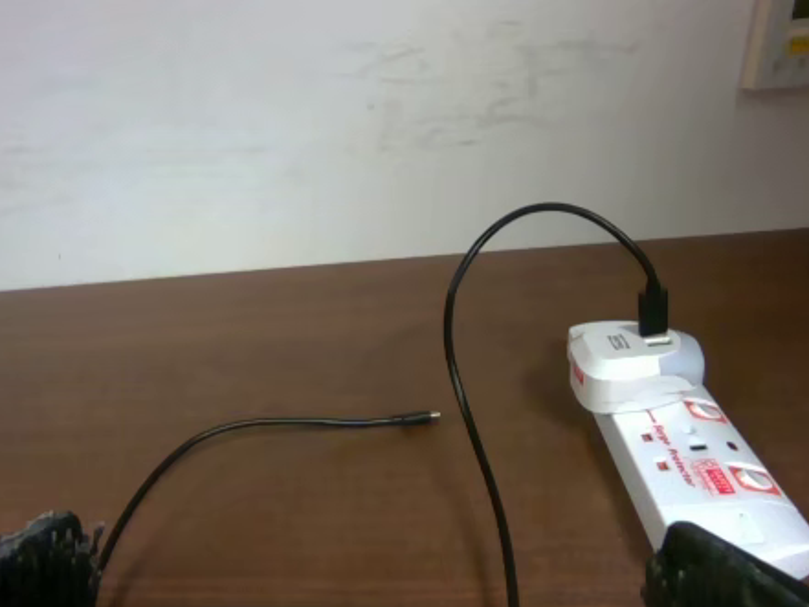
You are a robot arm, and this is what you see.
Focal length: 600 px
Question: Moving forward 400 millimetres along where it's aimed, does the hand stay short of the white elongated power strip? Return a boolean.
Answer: false

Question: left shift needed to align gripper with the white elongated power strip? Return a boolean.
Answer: false

